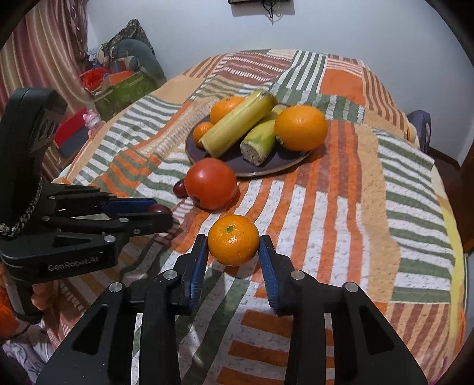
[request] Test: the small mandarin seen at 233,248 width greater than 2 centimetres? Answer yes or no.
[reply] yes
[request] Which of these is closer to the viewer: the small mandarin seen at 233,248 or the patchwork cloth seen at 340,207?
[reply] the small mandarin
